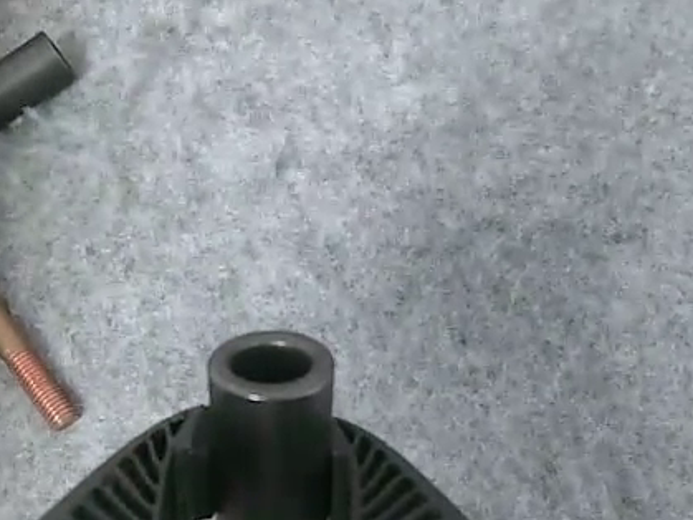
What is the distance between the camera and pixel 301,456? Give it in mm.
Maybe 115 millimeters.
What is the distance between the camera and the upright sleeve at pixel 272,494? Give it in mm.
Maybe 116 millimeters.
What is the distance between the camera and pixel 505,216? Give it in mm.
Maybe 242 millimeters.
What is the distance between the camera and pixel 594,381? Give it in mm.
Maybe 226 millimeters.
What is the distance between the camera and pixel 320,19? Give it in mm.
Maybe 265 millimeters.
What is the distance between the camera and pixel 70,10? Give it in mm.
Maybe 274 millimeters.
